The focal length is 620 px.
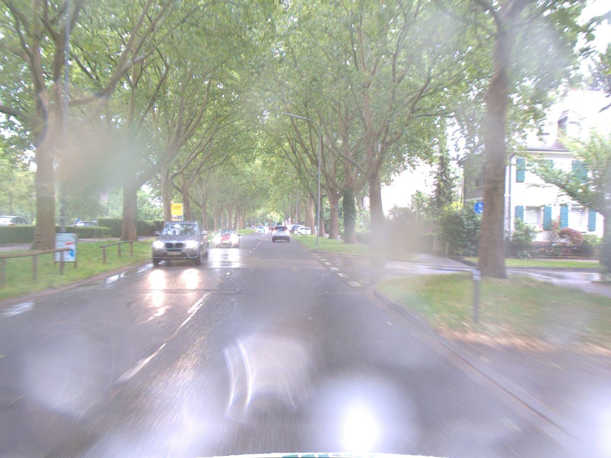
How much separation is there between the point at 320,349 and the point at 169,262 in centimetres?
1695

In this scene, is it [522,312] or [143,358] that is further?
[522,312]

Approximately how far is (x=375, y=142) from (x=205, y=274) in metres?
21.1

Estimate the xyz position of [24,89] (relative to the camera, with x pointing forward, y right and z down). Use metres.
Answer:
(36.57, -16.78, -7.96)

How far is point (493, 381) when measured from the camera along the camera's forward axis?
6.26 m

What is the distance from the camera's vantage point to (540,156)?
1360 inches

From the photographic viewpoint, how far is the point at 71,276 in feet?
54.7

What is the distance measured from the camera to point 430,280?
16481 millimetres

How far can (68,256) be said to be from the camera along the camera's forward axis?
19353 millimetres

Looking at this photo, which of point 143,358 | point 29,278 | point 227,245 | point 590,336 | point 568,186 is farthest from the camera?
point 227,245

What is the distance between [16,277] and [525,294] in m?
12.2

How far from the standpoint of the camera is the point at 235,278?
17.5m

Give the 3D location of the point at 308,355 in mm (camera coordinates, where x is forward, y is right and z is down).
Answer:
(7273, 34, 1421)

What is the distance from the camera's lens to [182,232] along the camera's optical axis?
2383cm

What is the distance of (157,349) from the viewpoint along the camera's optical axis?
24.4 feet

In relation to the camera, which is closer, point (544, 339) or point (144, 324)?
point (544, 339)

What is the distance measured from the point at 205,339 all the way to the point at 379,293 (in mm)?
6315

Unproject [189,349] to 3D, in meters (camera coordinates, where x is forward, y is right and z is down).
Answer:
(7.67, -1.45, 1.43)

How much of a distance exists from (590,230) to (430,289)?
107 ft

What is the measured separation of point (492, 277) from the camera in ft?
58.5

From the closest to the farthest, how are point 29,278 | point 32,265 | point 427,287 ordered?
point 427,287, point 29,278, point 32,265

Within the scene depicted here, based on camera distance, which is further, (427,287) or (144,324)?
(427,287)

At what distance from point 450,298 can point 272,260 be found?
15.3 m
